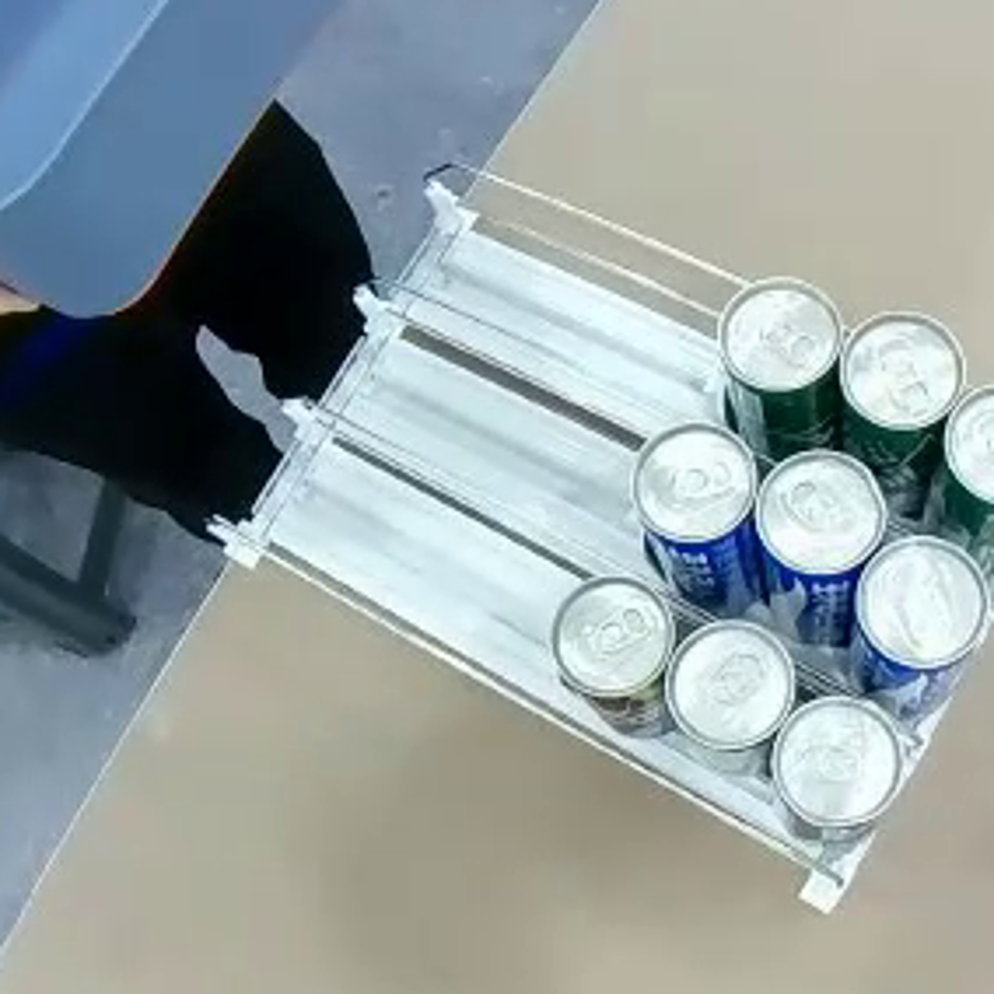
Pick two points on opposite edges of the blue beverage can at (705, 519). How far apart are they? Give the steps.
Physical size ≈ 4.3 cm
Edges: (643, 523), (751, 517)
Apparent size = √((751 − 643)² + (523 − 517)²) = 108 px
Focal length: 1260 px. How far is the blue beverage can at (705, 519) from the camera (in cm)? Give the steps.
Distance = focal length × physical size / apparent size = 1260 × 4.3 / 108 = 50.2 cm
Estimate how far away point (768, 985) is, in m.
0.585
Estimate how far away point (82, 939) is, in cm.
68.0
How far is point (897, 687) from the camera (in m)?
0.503
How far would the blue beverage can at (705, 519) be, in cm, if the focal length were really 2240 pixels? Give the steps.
Distance = focal length × physical size / apparent size = 2240 × 4.3 / 108 = 89.2 cm
